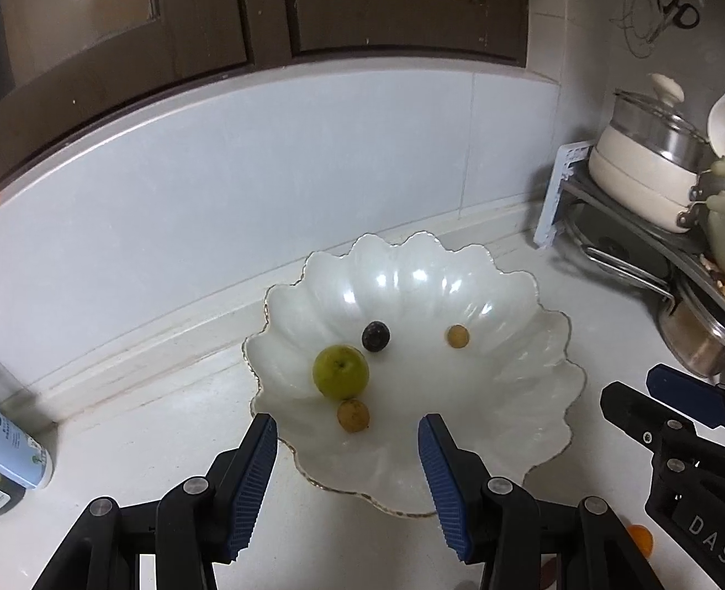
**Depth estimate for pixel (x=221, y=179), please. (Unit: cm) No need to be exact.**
26 centimetres

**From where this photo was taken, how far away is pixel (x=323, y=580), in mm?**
185 millimetres

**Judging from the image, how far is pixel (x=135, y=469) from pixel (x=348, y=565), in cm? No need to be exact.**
22 centimetres

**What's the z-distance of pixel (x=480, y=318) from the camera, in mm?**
341 millimetres

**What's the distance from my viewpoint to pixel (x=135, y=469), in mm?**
242 millimetres

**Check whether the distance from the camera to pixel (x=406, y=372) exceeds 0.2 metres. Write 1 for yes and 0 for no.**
1

